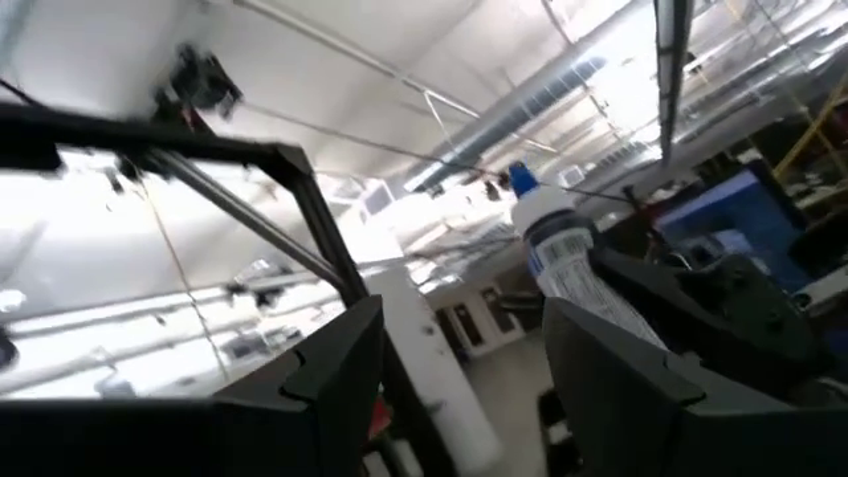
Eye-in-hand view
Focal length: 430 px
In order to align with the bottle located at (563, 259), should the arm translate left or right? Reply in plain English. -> Right.
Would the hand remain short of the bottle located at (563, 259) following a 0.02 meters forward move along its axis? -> Yep
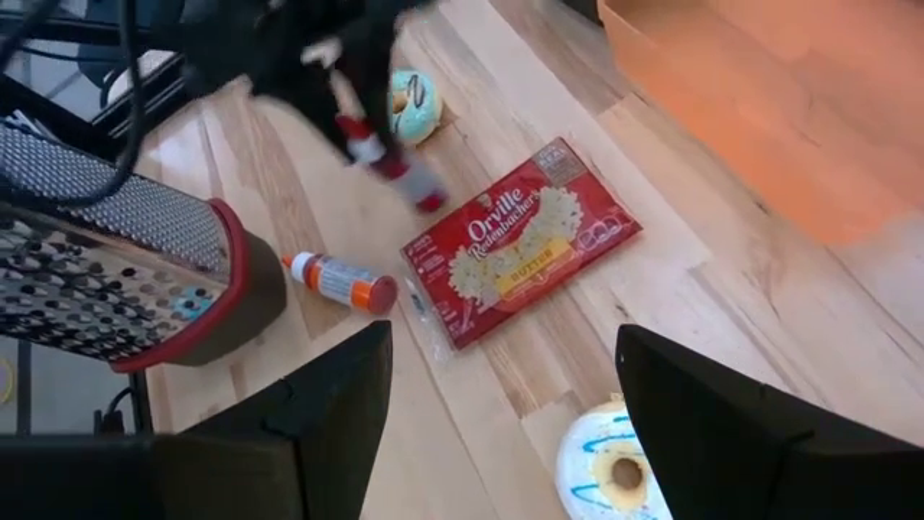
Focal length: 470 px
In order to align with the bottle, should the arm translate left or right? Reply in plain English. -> Left.
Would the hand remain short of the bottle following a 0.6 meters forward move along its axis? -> Nope
